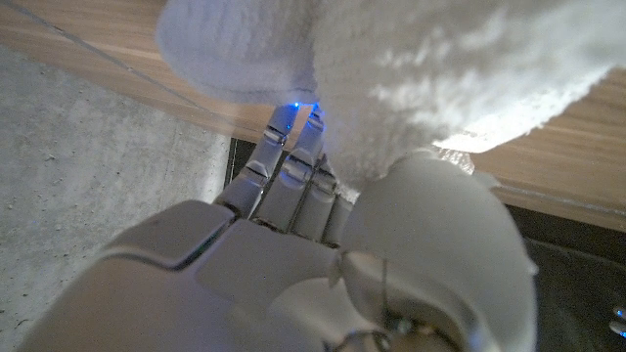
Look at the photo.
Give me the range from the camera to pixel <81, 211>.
I'd estimate 0.427 metres.

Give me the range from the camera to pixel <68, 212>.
I'd estimate 0.409 metres.

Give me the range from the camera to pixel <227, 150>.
I'd estimate 0.823 metres.

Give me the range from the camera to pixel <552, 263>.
I'd estimate 0.565 metres.

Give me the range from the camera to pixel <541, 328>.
I'd estimate 0.555 metres.

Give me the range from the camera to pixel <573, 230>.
I'd estimate 0.569 metres.

